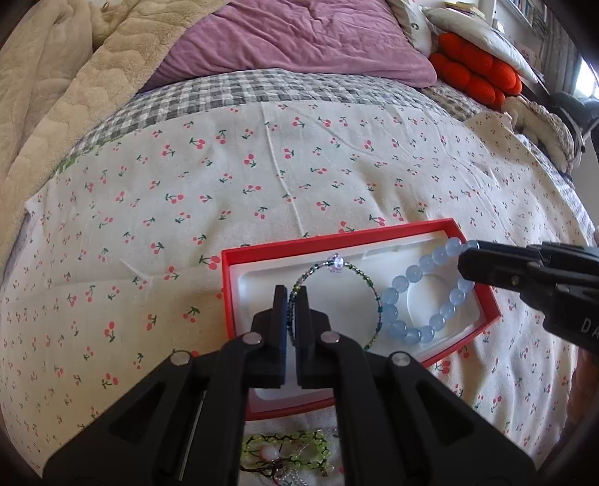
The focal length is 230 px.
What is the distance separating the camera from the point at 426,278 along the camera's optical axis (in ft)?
0.485

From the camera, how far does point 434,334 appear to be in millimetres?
117

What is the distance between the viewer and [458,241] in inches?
4.51

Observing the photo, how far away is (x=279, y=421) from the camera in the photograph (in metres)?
0.116

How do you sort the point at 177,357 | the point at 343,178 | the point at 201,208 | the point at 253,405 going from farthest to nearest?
the point at 343,178, the point at 201,208, the point at 253,405, the point at 177,357

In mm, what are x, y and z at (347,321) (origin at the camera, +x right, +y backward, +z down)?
(33, -124, 49)

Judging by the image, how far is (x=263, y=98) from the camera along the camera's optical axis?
0.268 m

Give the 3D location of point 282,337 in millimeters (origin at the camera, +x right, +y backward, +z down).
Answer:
(-3, -80, 38)

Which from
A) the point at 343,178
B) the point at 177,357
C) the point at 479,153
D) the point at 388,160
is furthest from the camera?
the point at 479,153

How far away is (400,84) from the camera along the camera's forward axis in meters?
0.424

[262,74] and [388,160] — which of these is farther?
[262,74]

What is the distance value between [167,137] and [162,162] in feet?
0.109

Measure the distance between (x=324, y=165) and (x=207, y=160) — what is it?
0.429ft

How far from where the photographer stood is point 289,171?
0.245m

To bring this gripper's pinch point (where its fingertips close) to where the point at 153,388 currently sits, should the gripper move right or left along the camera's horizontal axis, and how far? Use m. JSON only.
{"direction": "left", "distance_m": 0.041}

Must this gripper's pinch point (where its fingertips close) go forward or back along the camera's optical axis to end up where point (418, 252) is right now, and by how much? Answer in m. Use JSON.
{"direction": "forward", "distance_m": 0.023}

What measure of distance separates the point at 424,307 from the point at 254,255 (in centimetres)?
12.0

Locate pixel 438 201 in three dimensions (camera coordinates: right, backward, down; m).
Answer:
(0.168, -0.220, -0.038)

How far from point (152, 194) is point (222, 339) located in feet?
0.524

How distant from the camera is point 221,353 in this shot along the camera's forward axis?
69mm

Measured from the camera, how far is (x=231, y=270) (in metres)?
0.132

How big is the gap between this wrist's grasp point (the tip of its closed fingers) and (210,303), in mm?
64

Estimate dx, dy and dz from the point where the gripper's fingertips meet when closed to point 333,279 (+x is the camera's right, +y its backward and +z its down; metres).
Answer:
(0.027, -0.006, -0.009)

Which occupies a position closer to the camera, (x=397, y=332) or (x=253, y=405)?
(x=253, y=405)

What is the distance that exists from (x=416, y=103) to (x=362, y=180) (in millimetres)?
270

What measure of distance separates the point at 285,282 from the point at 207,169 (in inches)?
6.25

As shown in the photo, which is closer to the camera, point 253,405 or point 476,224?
point 253,405
